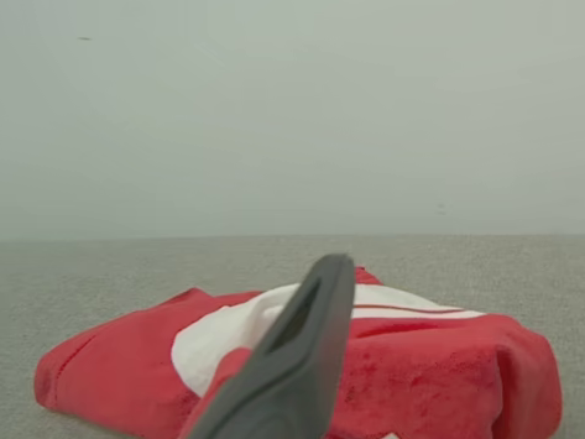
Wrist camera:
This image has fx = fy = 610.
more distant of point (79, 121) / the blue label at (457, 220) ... No blue label in view.
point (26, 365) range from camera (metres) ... 0.412
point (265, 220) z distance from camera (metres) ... 0.769
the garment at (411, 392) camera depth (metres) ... 0.184
